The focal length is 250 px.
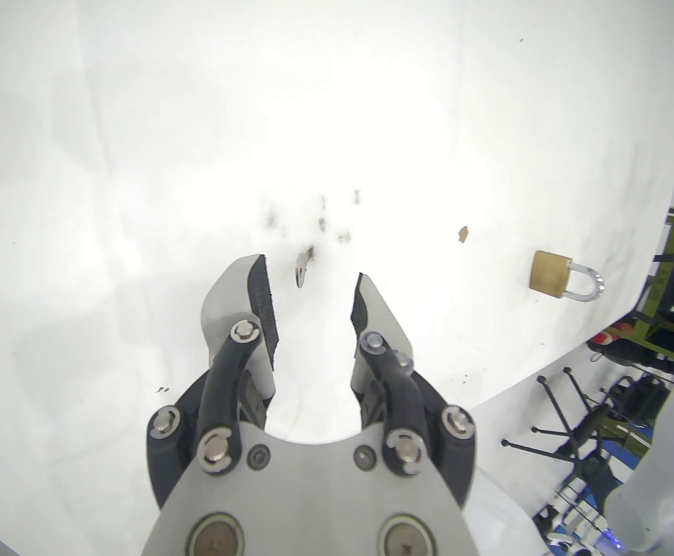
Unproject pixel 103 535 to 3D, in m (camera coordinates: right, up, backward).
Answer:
(-0.177, -0.211, -0.179)

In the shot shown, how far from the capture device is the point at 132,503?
0.178 m

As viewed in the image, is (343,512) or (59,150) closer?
(343,512)

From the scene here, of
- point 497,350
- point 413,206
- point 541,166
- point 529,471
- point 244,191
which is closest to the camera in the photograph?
point 244,191

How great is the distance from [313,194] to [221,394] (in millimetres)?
116

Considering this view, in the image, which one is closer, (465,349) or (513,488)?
(465,349)

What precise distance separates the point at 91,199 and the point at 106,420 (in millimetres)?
134

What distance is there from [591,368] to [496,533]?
340.1 centimetres

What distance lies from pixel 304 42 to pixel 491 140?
0.156m

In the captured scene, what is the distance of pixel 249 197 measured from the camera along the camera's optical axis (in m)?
0.136

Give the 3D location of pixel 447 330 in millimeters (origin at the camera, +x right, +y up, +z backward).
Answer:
(128, -49, -245)

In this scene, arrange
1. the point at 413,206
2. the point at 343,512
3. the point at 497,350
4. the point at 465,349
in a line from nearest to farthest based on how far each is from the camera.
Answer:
the point at 343,512 → the point at 413,206 → the point at 465,349 → the point at 497,350

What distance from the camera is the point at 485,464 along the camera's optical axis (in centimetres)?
207.6

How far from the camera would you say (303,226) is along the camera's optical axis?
0.152 m

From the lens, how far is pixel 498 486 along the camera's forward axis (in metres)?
0.333

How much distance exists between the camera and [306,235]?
15.5 centimetres

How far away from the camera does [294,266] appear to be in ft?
0.522

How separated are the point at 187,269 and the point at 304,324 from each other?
0.270 feet

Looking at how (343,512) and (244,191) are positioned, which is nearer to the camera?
(343,512)

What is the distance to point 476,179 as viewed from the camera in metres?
0.194

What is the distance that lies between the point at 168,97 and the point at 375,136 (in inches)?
4.37

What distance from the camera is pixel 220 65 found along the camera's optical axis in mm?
112

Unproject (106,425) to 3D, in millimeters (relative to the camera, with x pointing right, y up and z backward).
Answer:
(-135, -91, -150)
